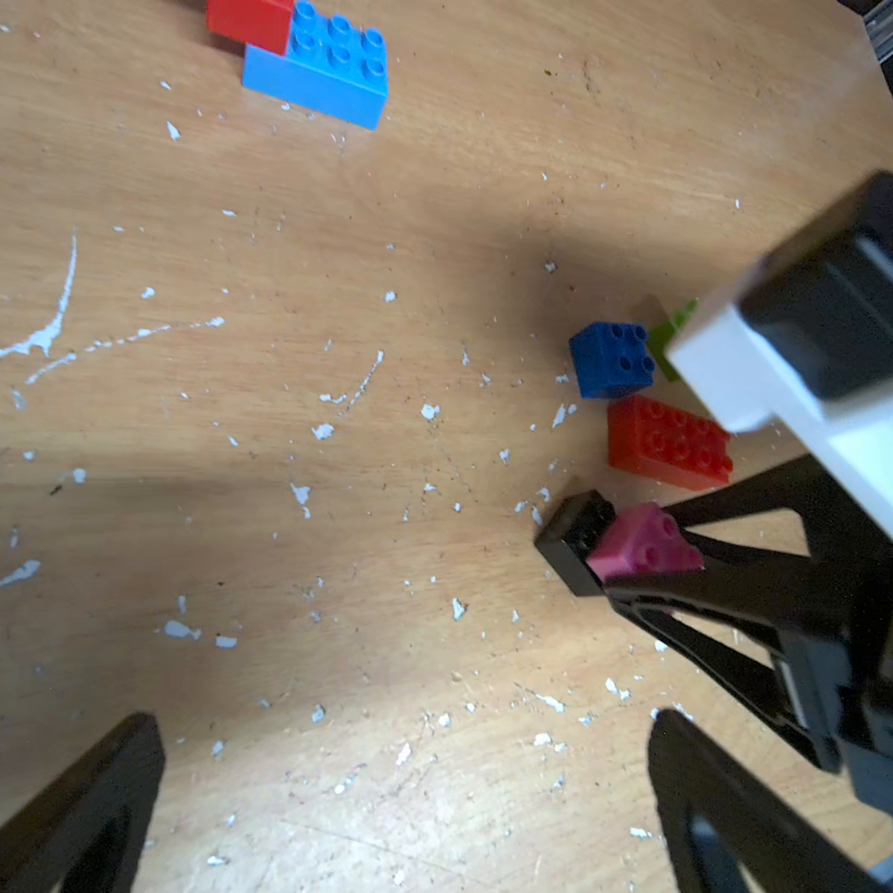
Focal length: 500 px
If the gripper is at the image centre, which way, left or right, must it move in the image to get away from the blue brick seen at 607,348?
left

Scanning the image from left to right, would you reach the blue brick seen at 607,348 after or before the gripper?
after

